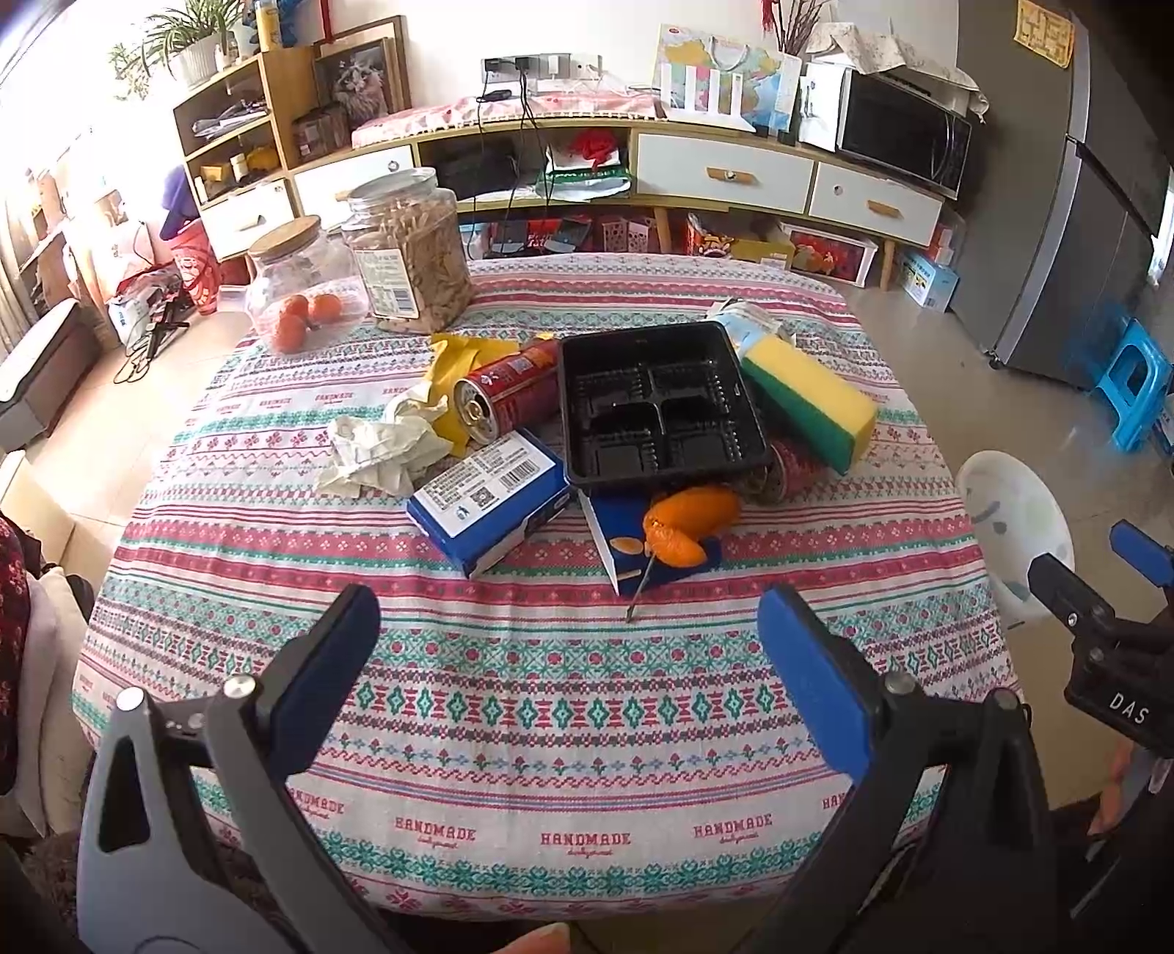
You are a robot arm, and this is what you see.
Hit the yellow-green sponge sideways toward the nearest side edge of the frame. Which way is that, right or left? Answer in JSON.
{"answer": "right"}
To slide the yellow-green sponge toward the centre of the photo, which side of it should you push on, right or left? Answer in JSON.
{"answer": "right"}
